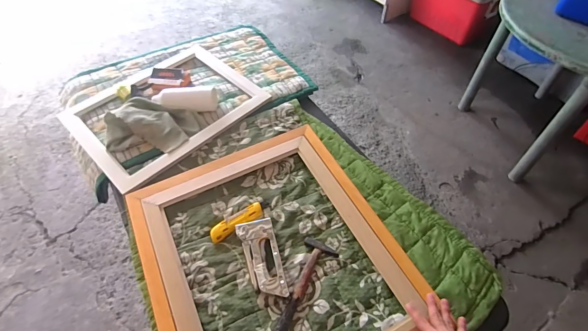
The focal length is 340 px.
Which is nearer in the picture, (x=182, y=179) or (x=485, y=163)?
(x=182, y=179)

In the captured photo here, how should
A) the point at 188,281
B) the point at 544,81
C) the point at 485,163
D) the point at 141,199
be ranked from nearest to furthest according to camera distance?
the point at 188,281 → the point at 141,199 → the point at 485,163 → the point at 544,81

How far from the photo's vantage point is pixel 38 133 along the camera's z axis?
207.6 cm

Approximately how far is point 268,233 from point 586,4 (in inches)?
64.70

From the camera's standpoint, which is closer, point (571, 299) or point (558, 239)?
point (571, 299)

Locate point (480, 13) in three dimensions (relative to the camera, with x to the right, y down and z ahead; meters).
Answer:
(1.351, -1.099, 2.363)

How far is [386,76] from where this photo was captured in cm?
236.2

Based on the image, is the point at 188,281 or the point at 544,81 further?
the point at 544,81

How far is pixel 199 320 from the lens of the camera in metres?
0.643

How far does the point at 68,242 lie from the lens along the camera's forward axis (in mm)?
1623

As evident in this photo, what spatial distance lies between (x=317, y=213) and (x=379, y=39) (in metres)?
2.283

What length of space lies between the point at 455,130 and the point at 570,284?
953 mm

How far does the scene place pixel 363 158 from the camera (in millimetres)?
899

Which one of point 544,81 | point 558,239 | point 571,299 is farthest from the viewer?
point 544,81

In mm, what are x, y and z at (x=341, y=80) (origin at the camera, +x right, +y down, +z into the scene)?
(343, -610, 2379)

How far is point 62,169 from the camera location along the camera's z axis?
6.197 feet

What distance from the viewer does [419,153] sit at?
1.921 m

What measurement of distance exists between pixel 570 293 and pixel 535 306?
18.7 cm

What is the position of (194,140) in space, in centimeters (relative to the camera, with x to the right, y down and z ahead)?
(-26.7, -6.7, 90.8)

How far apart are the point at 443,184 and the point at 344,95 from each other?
872 millimetres

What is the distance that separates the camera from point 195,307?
65.6 cm

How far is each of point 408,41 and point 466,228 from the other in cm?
166.9

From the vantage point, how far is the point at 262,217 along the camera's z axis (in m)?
0.784
